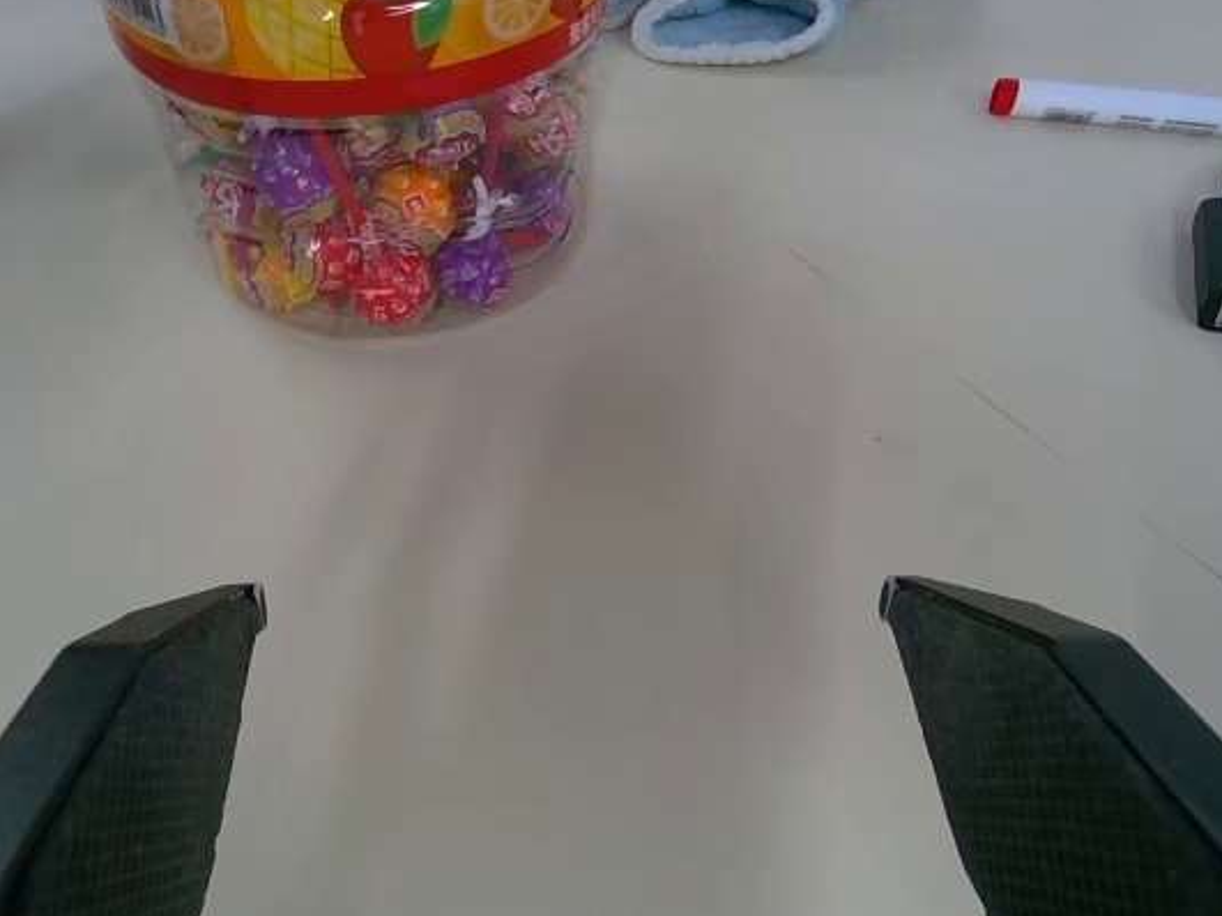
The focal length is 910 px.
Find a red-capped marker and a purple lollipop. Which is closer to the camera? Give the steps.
Red-capped marker: pixel (1110, 107), depth ≈ 33.7 cm
Purple lollipop: pixel (291, 176), depth ≈ 24.6 cm
Depths: 24.6 < 33.7
Closer to the camera: purple lollipop
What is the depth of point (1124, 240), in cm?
30.6
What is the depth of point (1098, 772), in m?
0.066
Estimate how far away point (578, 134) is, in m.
0.266
